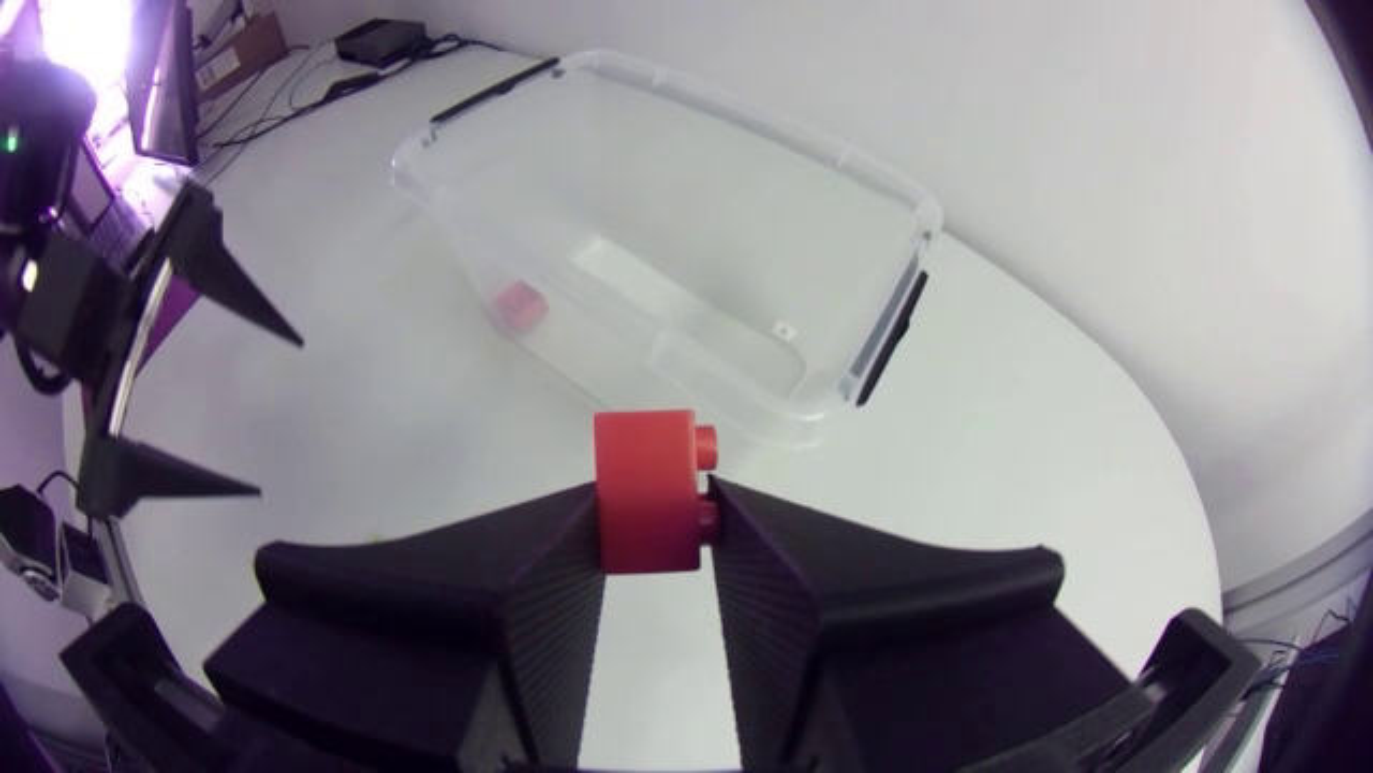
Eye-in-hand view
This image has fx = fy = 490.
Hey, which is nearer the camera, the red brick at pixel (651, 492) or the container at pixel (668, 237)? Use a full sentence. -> Depth-wise, of the red brick at pixel (651, 492) and the container at pixel (668, 237), the nearer is the red brick.
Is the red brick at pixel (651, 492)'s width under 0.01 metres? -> No.
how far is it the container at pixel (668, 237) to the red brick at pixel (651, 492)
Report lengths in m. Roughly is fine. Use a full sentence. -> From the container at pixel (668, 237) to the red brick at pixel (651, 492) it is 0.33 metres.
